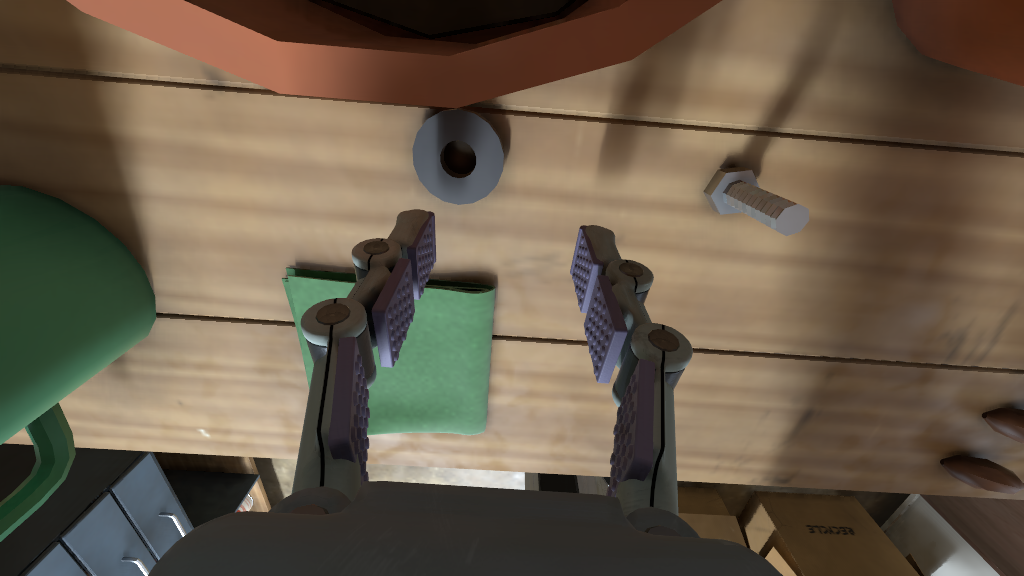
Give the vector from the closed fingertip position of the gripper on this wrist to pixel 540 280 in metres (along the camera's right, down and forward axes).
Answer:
(0.018, 0.004, 0.064)

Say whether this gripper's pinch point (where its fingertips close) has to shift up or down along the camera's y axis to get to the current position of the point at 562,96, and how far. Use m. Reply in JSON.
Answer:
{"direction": "up", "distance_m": 0.073}

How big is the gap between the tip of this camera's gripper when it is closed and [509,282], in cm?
6.4

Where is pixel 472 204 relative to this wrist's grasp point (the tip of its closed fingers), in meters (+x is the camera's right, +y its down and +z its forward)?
(-0.016, -0.032, 0.044)

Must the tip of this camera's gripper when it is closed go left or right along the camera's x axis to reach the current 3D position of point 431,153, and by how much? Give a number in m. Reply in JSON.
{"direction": "left", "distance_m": 0.032}

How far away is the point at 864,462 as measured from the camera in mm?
269

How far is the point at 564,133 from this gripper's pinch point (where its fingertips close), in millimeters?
72

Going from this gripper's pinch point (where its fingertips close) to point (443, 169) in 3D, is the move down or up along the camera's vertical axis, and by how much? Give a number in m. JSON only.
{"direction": "up", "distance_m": 0.044}

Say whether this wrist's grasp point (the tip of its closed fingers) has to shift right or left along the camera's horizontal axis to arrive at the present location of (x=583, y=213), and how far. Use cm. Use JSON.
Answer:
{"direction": "right", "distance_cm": 3.8}

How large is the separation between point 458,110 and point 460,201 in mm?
38

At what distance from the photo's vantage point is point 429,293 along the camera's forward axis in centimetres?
20.0

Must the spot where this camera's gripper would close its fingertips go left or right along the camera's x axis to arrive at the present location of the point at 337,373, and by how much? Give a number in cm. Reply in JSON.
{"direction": "left", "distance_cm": 3.4}

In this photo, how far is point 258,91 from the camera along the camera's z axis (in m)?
0.163

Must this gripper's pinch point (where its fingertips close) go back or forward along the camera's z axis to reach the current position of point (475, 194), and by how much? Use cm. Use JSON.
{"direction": "forward", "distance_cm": 3.3}

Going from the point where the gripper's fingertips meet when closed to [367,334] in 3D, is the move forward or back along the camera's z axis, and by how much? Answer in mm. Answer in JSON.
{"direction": "back", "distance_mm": 42}

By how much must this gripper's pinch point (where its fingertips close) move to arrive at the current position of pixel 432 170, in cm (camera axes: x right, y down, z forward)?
(-3.2, -4.4, 2.8)

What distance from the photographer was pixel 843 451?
10.40 inches

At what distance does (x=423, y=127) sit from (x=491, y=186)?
0.037 m

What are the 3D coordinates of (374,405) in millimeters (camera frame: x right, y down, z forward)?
(-87, 74, 239)

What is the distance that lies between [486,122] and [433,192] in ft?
0.126
